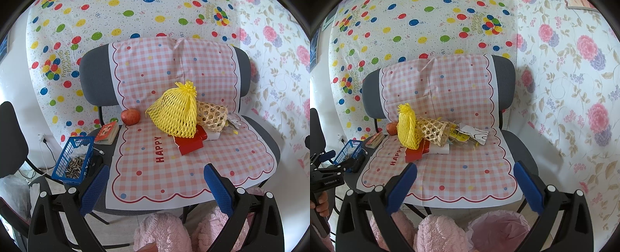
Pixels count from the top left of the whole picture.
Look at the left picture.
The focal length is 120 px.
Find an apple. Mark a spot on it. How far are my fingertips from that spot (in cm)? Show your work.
Where the fingertips would meet: at (155, 163), depth ≈ 13.1 cm
Apple: at (130, 117), depth ≈ 47.4 cm
Forward = object depth − fingertip depth = 47.4 − 13.1 = 34.3 cm
Right of the fingertips ≈ -10.0 cm
Down from the fingertips ≈ -9.4 cm
Total distance = √(forward² + right² + down²) = √(34.3² + (-10.0)² + (-9.4)²) = 36.9 cm
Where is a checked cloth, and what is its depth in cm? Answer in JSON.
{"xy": [170, 170], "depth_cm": 30.0}
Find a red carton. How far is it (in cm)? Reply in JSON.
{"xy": [189, 144], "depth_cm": 32.6}
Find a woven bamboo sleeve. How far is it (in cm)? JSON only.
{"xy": [212, 116], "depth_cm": 31.3}
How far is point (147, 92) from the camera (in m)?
0.454
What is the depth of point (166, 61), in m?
0.390
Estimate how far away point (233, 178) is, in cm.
26.2
